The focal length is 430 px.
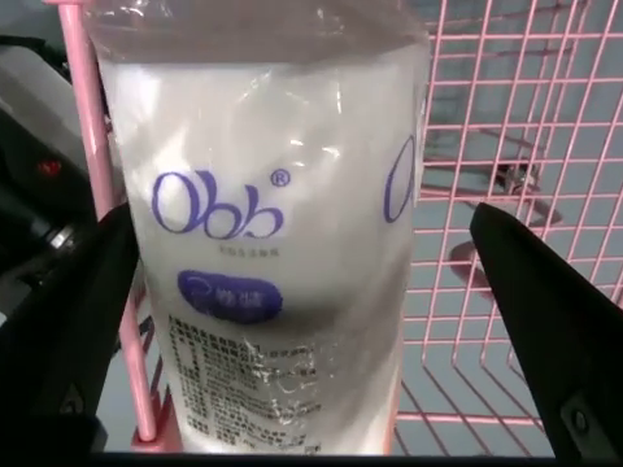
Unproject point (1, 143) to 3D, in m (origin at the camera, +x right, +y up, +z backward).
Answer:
(-0.465, 0.136, -0.588)

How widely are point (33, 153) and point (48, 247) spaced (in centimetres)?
16.1

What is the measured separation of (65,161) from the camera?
591mm

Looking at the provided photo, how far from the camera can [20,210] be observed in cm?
62.7

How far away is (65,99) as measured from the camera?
56.0 cm

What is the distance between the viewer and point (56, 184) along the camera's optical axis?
608mm

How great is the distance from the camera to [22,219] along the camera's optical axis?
63.3 centimetres

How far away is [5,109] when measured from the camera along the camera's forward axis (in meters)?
0.56

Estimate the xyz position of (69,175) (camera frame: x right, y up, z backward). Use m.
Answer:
(-0.364, 0.087, -0.600)

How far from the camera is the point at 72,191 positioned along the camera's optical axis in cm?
60.9

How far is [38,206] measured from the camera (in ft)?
2.06
